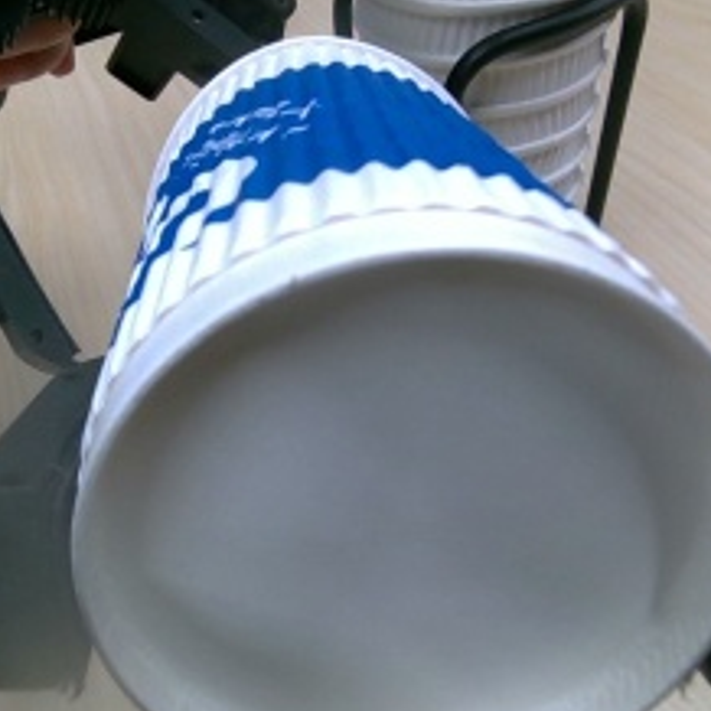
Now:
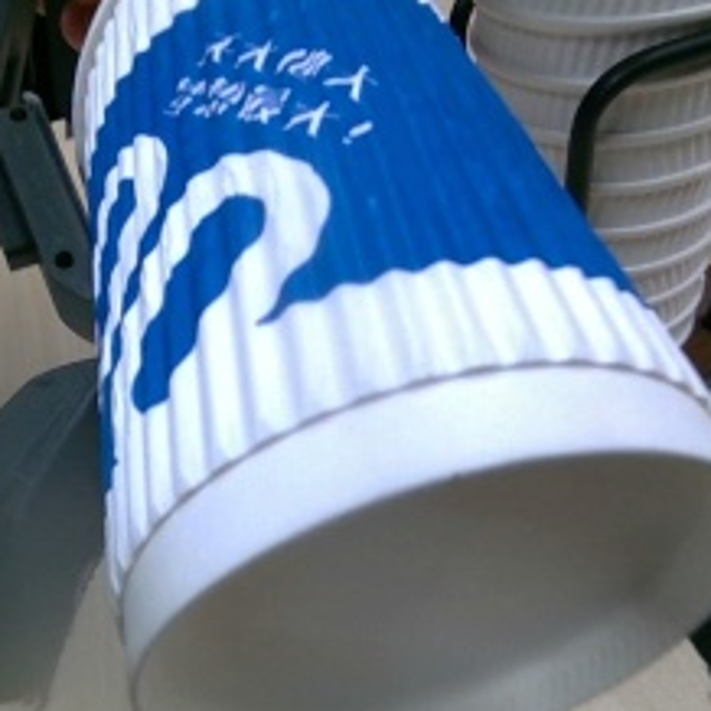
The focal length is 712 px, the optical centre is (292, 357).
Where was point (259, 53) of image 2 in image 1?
moved
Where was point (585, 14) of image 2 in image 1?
out of view
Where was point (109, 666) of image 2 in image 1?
hidden
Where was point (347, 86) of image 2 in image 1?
moved
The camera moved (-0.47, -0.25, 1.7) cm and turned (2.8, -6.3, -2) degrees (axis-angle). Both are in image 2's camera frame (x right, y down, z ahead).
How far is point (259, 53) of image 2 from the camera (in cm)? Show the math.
Match in image 1: it moved, so can't triangulate
Estimated depth: about 8.4 cm
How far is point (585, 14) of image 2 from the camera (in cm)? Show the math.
Match in image 1: out of view, so can't triangulate
Estimated depth: about 16.4 cm
